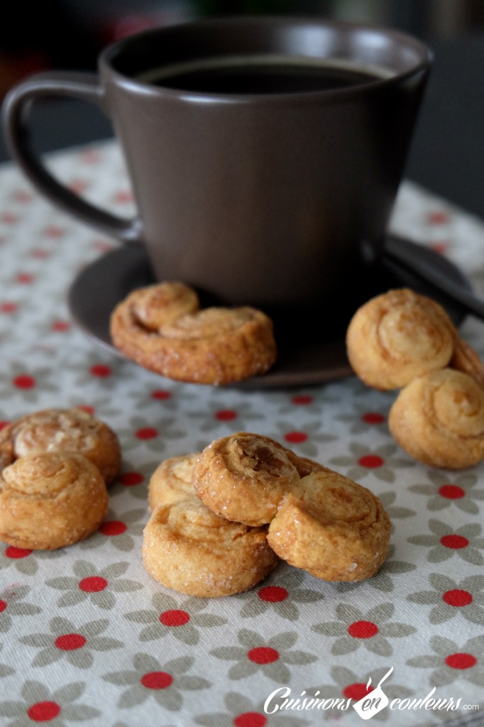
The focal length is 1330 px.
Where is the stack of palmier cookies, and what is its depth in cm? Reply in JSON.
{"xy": [258, 519], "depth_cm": 28.6}
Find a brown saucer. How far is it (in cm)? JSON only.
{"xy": [292, 358], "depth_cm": 34.7}
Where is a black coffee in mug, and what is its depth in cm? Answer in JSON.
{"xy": [262, 74], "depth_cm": 37.2}
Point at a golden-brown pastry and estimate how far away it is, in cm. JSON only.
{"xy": [194, 339], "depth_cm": 33.7}
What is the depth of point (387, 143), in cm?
34.2
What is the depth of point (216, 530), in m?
0.288
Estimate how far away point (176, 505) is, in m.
0.295
